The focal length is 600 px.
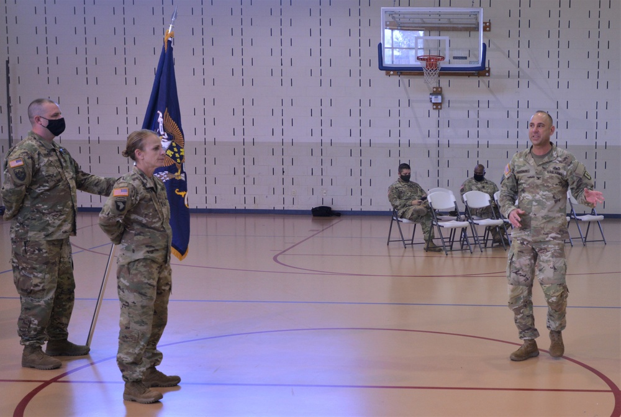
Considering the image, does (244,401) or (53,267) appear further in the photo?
(53,267)

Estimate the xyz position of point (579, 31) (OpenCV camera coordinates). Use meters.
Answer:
(6.38, -4.19, 14.34)

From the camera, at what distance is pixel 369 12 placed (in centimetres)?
1465

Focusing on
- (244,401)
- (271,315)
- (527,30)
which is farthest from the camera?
(527,30)

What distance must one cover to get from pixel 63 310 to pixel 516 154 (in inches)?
140

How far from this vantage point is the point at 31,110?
4199mm

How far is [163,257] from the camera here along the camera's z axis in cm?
358

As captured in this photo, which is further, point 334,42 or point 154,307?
point 334,42

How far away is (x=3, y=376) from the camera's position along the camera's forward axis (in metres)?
3.93

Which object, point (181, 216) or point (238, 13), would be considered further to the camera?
point (238, 13)

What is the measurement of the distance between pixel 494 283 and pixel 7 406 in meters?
5.16

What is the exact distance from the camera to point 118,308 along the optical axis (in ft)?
18.9

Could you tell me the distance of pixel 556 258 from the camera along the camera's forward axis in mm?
4219

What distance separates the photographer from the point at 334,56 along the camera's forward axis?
48.5ft

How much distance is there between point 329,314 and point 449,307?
119cm

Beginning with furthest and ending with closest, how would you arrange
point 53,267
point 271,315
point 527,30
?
point 527,30, point 271,315, point 53,267

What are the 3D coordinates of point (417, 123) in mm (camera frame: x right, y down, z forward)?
(2605, -2077, 14711)

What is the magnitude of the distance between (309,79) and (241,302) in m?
9.79

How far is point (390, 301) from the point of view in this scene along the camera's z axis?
6004 millimetres

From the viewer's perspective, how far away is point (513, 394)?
3588 millimetres

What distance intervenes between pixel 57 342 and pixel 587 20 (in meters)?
14.1

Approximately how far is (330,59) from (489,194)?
20.0 ft

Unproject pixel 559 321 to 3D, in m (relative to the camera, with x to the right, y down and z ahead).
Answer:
(1.77, 0.81, 4.30)
